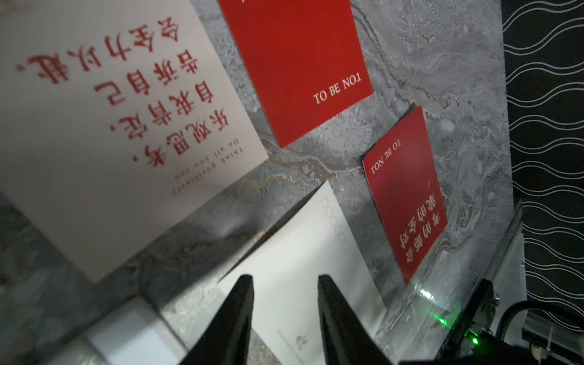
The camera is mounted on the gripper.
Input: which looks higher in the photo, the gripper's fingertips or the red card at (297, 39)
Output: the red card at (297, 39)
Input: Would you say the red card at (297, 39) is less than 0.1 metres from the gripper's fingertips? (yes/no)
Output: no
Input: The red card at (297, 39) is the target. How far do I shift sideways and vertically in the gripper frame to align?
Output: right: 0.006 metres, then up: 0.100 metres
